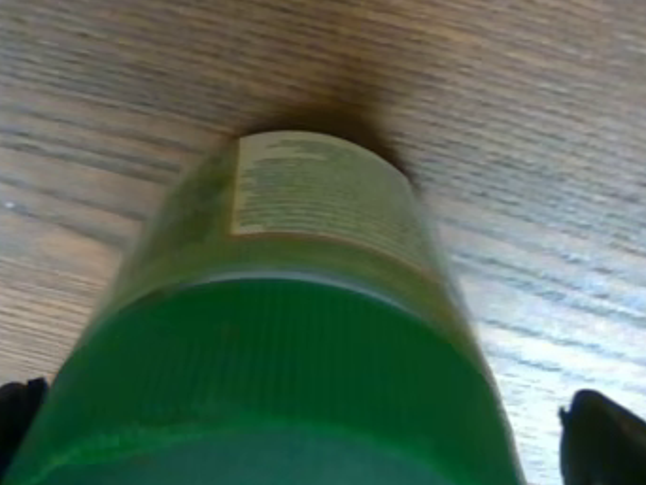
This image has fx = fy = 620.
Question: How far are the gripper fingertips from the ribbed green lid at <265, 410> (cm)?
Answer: 4.0 centimetres.

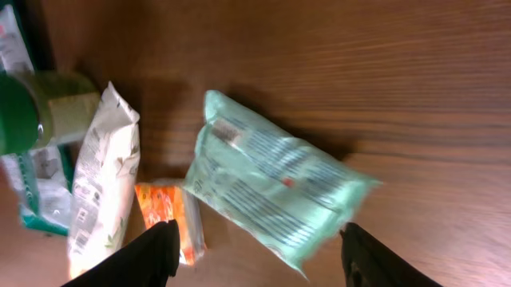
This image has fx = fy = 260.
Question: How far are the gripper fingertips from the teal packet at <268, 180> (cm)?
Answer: 7.1 centimetres.

